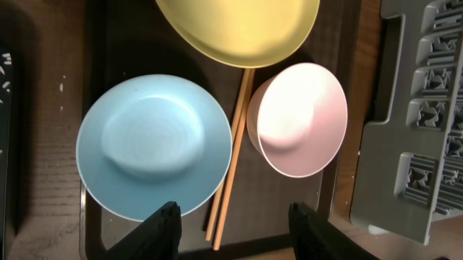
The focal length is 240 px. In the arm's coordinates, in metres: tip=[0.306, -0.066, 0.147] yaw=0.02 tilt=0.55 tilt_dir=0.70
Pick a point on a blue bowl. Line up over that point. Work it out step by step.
Blue bowl: at (153, 150)
Going straight down, the gripper lands at: (165, 147)
Gap right in the picture ≈ -0.011 m
Gap up in the picture ≈ -0.003 m
Picture right, in the arm's axes = (cos(yaw), sin(yaw)) = (cos(0.02), sin(0.02)) = (1.000, 0.020)
Picture up, in the arm's axes = (-sin(yaw), cos(yaw)) = (-0.020, 1.000)
Move = gap right · picture right + gap up · picture up = -0.011 · (1.000, 0.020) + (-0.003) · (-0.020, 1.000) = (-0.011, -0.003) m
New position = tip + move = (0.306, -0.066) + (-0.011, -0.003) = (0.295, -0.069) m
Distance to move = √((-0.011)² + (-0.003)²) = 0.011 m
Lined up already (within 0.02 m)? 0.011 < 0.02, so yes
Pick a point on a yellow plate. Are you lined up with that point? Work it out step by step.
Yellow plate: at (248, 32)
Going straight down, the gripper lands at: (165, 147)
Gap right in the picture ≈ 0.085 m
Gap up in the picture ≈ 0.118 m
Picture right, in the arm's axes = (cos(yaw), sin(yaw)) = (cos(0.02), sin(0.02)) = (1.000, 0.020)
Picture up, in the arm's axes = (-sin(yaw), cos(yaw)) = (-0.020, 1.000)
Move = gap right · picture right + gap up · picture up = 0.085 · (1.000, 0.020) + 0.118 · (-0.020, 1.000) = (0.083, 0.120) m
New position = tip + move = (0.306, -0.066) + (0.083, 0.120) = (0.389, 0.054) m
Distance to move = √(0.083² + 0.120²) = 0.146 m
Lined up (within 0.02 m)? 0.146 ≥ 0.02, so no
